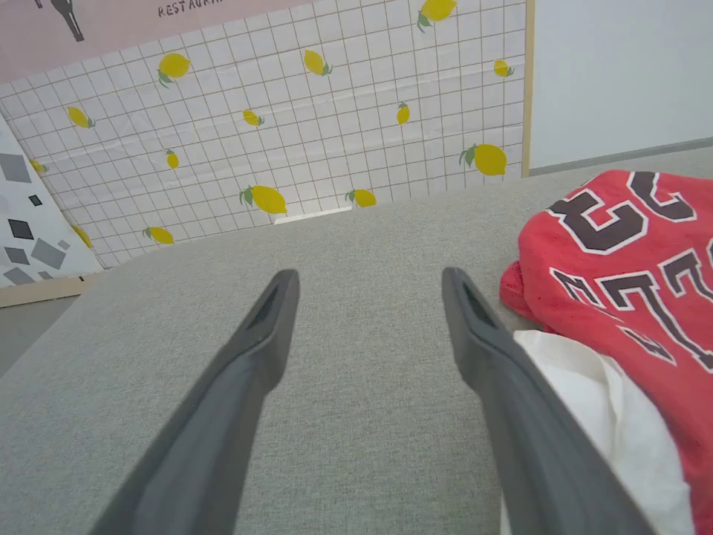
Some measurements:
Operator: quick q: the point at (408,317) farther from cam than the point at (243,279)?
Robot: Nope.
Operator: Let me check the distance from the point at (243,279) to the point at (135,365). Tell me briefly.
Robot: That's roughly 4.6 inches.
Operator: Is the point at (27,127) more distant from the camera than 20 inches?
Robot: Yep.
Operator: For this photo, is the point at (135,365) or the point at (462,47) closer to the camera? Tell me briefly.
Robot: The point at (135,365) is in front.
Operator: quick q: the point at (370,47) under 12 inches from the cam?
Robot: Nope.
